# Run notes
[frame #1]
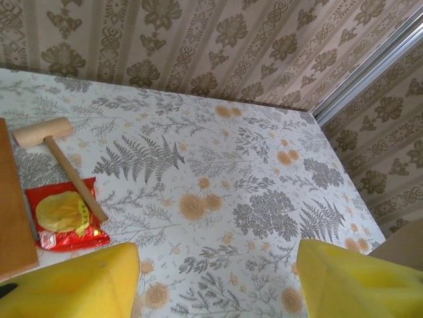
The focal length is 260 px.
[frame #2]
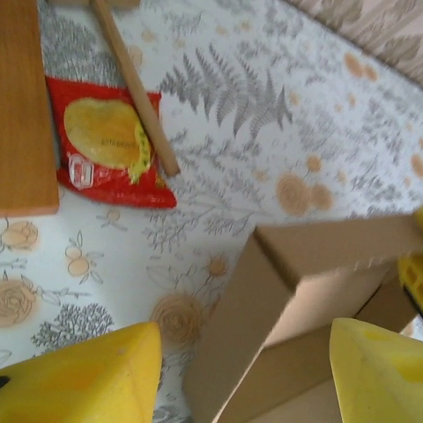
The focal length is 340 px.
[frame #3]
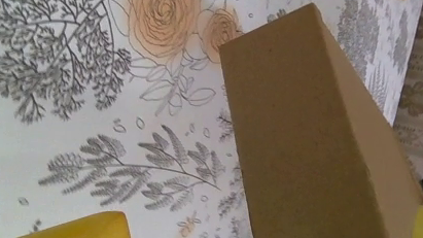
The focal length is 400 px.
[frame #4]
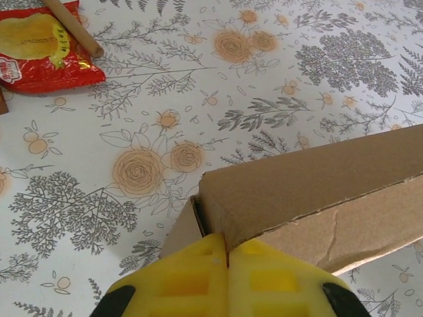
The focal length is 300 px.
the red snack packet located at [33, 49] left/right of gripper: left
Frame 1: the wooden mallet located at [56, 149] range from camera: 0.362 metres
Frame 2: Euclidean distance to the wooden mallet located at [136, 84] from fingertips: 0.225 metres
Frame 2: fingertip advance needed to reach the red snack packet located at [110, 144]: 0.156 metres
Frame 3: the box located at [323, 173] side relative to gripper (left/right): right
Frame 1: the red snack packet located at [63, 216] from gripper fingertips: 0.290 metres
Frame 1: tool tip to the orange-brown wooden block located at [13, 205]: 0.318 metres
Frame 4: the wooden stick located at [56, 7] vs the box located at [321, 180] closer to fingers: the box
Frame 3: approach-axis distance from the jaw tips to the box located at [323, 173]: 0.026 metres
